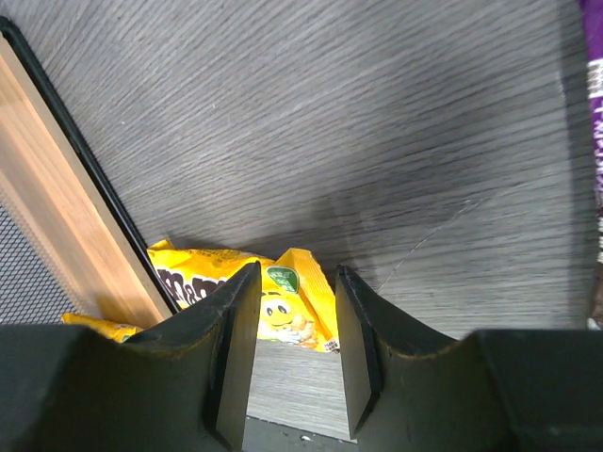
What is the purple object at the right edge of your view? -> Part of a purple packet
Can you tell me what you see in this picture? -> My black gripper fingers are at a yellow packet with cartoon faces on a grey wood-grain surface, with a wooden strip with a black edge on the left and part of a purple packet on the right.
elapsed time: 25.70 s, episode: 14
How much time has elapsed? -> 25.70 seconds have elapsed.
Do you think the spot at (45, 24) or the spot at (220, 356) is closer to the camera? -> the spot at (220, 356)
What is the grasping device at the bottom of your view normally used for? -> Gripping and picking up objects
